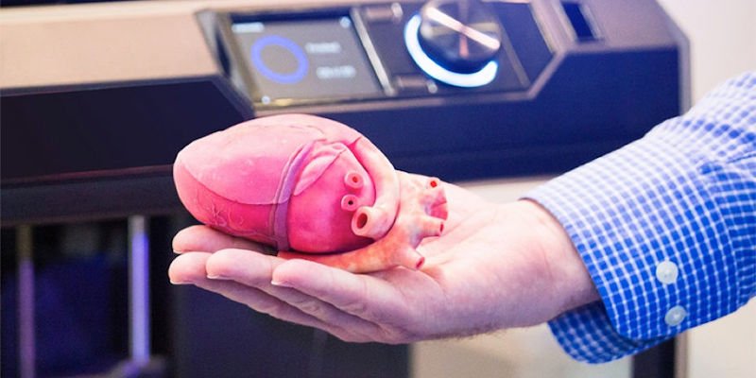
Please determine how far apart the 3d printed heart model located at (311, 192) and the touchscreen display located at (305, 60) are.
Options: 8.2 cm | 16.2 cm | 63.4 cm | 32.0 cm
16.2 cm

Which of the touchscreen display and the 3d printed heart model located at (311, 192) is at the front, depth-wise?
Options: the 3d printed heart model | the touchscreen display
the 3d printed heart model

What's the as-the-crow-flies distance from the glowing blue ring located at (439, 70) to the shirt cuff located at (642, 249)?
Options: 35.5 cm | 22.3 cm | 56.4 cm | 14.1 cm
14.1 cm

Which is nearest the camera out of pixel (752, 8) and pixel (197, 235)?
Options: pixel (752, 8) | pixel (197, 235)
pixel (197, 235)

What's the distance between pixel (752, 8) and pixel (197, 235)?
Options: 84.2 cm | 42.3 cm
42.3 cm

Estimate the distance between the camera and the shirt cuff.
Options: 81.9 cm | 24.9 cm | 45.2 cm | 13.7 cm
81.9 cm

